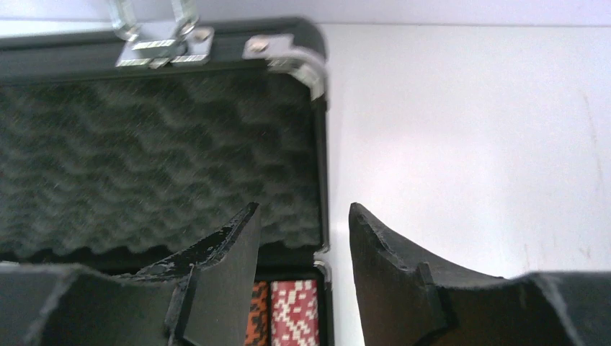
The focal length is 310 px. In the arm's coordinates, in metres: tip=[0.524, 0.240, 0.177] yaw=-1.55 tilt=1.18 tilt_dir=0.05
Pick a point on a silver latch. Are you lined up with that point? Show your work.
Silver latch: at (164, 42)
Where the gripper would land if it went straight down: (313, 227)
Gap right in the image ≈ -0.041 m
Gap up in the image ≈ 0.045 m
Image right, in the arm's axes = (cos(yaw), sin(yaw)) = (cos(-1.55), sin(-1.55)) = (0.021, -1.000)
Image up, in the arm's axes = (-sin(yaw), cos(yaw)) = (1.000, 0.021)
Move = gap right × image right + gap up × image up = -0.041 × (0.021, -1.000) + 0.045 × (1.000, 0.021) = (0.044, 0.042) m
Goal = tip + move = (0.524, 0.240) + (0.044, 0.042) = (0.568, 0.282) m
Length of the move = √(0.044² + 0.042²) = 0.061 m
Lined up (within 0.02 m)? 0.061 ≥ 0.02, so no
